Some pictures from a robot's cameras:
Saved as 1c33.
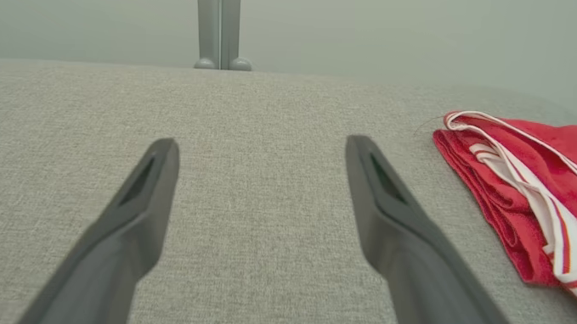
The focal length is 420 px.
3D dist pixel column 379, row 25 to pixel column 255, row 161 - 52 cm
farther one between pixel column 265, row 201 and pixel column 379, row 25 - pixel column 379, row 25
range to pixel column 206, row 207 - 26 cm
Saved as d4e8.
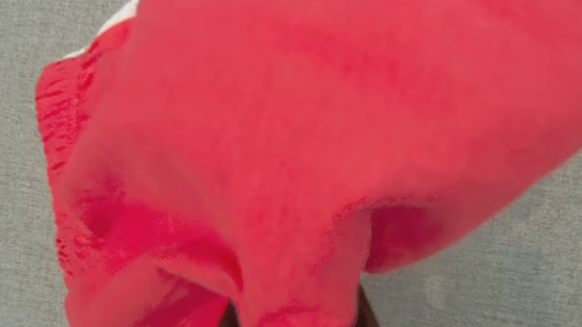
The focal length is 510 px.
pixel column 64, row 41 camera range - 25 cm
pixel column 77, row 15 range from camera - 25 cm
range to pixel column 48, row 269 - 24 cm
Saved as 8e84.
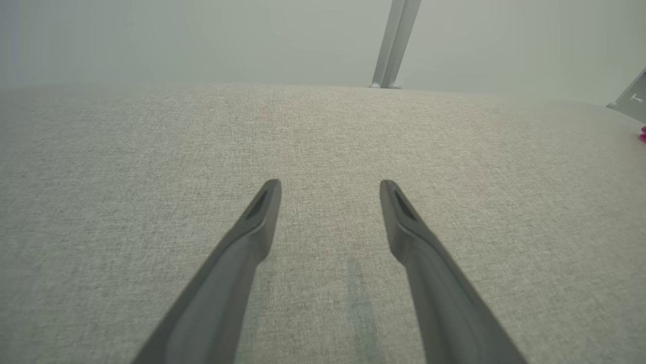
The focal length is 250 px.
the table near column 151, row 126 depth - 20 cm
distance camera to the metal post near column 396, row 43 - 55 cm
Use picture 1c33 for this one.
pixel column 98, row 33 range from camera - 70 cm
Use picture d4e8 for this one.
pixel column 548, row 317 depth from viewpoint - 20 cm
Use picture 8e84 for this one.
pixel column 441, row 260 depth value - 7 cm
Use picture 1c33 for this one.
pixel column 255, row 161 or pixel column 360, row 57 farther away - pixel column 360, row 57
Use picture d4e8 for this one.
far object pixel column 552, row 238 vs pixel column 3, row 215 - pixel column 3, row 215
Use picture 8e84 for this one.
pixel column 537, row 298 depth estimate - 13 cm
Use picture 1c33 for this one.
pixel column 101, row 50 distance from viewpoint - 72 cm
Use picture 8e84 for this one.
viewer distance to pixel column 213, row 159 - 18 cm
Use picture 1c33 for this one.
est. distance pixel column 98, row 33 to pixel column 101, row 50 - 3 cm
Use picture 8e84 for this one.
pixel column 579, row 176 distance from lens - 23 cm
